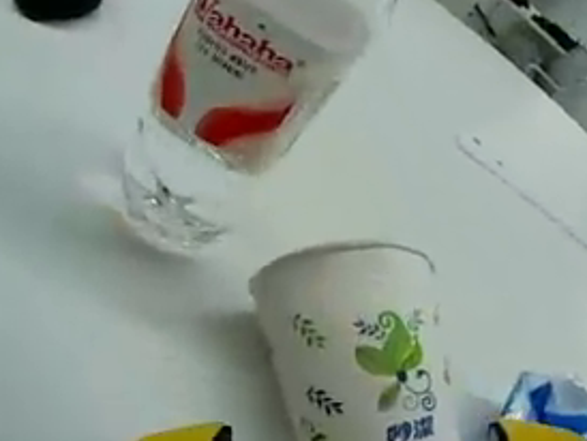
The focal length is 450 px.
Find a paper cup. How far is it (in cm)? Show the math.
Position in the image: (348, 311)
Endpoints: (279, 383), (443, 348)
Size in pixels = sqrt((443 - 279)^2 + (383 - 348)^2) = 168 px
Real size: about 5.9 cm
Distance = focal length * real size / size in pixels = 450 * 5.9 / 168 = 15.8 cm
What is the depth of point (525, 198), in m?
0.48
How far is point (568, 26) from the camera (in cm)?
451.2
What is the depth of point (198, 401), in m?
0.15
